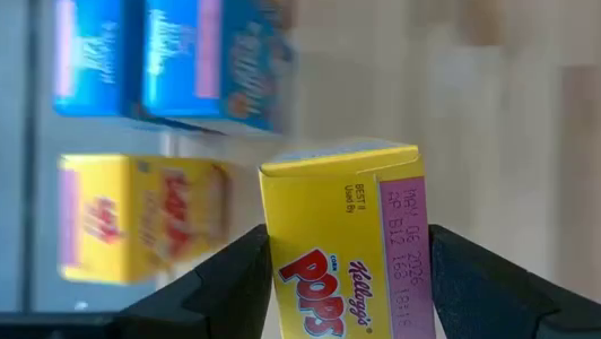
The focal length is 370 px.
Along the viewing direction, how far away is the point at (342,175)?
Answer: 0.091 meters.
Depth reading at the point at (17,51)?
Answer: 1.601 meters.
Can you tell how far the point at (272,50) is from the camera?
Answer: 0.245 meters.
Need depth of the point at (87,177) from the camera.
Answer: 0.204 meters.
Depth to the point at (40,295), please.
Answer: 1.565 meters.
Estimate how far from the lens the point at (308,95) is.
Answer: 0.296 meters.
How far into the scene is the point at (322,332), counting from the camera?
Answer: 0.096 meters.
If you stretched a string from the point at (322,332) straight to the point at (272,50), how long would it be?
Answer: 0.194 meters.
